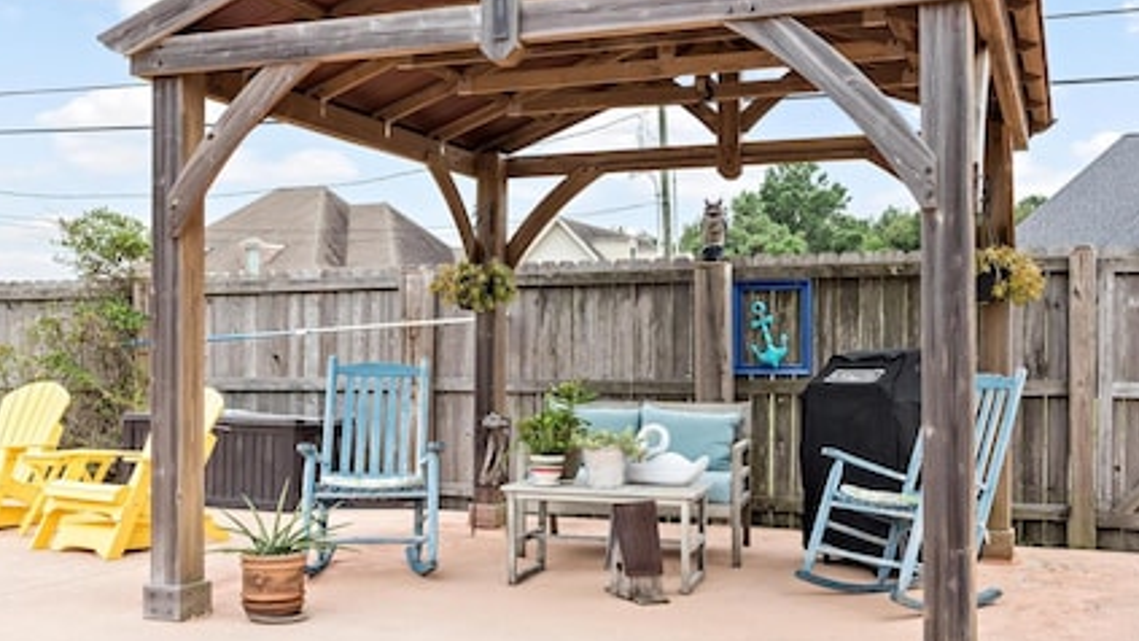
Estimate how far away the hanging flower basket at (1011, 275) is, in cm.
552.0
